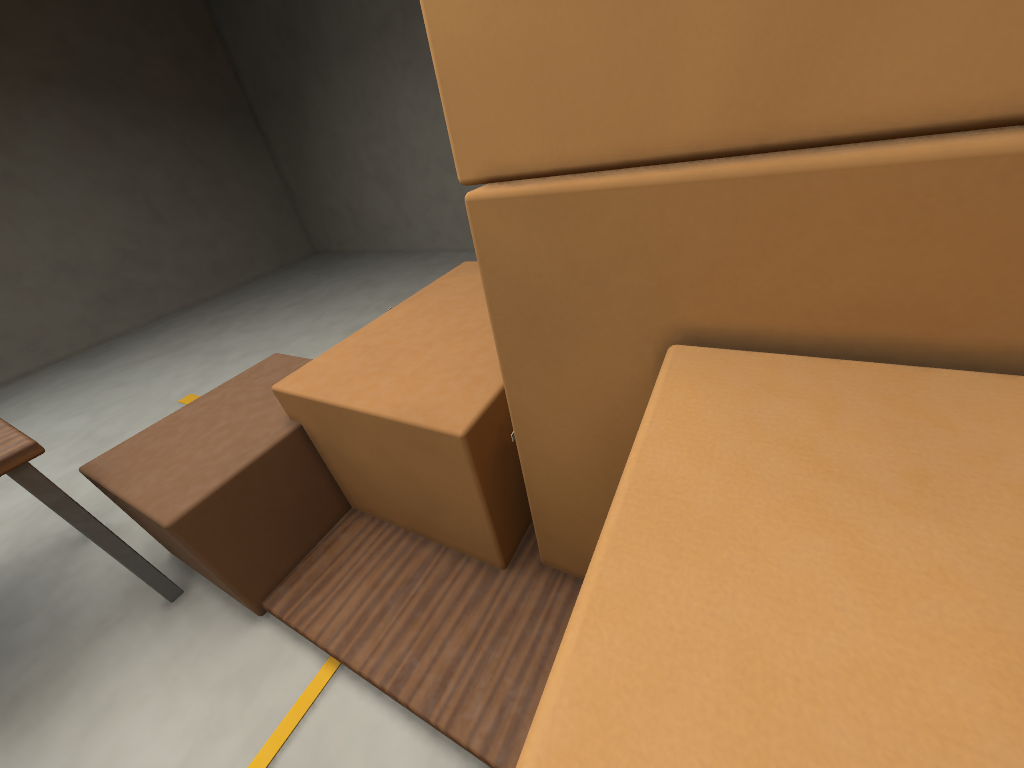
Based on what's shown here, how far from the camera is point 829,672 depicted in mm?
273

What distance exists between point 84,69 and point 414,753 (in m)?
6.58

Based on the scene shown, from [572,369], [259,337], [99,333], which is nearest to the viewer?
[572,369]

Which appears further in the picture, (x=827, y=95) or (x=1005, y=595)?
(x=827, y=95)

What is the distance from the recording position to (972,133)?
441 mm

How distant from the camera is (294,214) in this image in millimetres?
6087

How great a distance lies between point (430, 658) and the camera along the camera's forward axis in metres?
1.18

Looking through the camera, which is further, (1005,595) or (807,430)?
(807,430)

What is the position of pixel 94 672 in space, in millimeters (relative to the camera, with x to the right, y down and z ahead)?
(-1459, 1008, 1373)

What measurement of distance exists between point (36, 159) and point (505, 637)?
6.08 m

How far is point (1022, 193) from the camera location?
41.2cm

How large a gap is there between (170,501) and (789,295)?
5.454ft

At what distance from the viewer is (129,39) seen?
13.988 feet

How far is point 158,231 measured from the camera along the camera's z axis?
15.429 feet

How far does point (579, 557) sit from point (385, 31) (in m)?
5.22

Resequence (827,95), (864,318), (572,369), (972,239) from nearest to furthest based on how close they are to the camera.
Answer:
(972,239) → (827,95) → (864,318) → (572,369)

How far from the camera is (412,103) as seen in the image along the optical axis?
4319mm

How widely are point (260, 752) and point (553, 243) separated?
61.17 inches

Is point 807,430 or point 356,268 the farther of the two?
point 356,268

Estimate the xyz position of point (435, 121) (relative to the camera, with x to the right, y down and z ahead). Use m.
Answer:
(-0.840, -2.882, 4.316)

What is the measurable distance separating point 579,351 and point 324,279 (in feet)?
17.04

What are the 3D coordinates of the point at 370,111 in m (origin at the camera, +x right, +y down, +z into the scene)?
(-1.657, -3.191, 4.603)

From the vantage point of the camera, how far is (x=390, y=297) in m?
4.11
